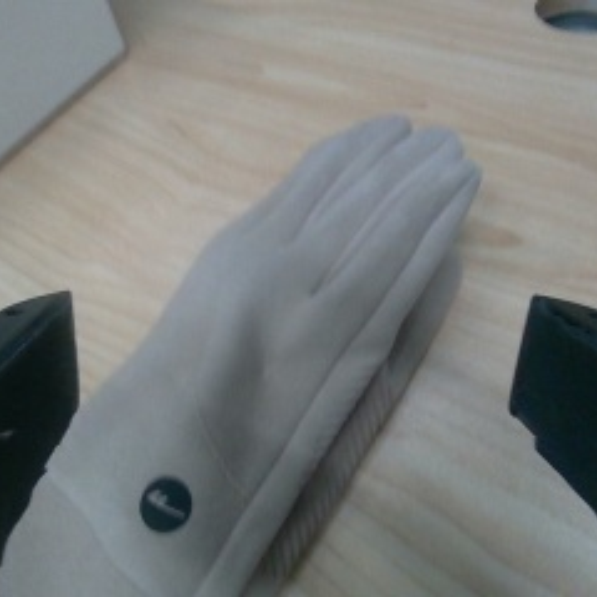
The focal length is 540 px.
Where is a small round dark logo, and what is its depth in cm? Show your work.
Position in the image: (165, 503)
Edges: (165, 478), (165, 531)
Span in pixels = 531 − 478 = 53 px
True span ≈ 1.5 cm
Depth = focal length × true span / span in pixels = 540 × 1.5 / 53 = 15.3 cm
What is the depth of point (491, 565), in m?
0.155
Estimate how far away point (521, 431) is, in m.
0.173
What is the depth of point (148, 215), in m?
0.264
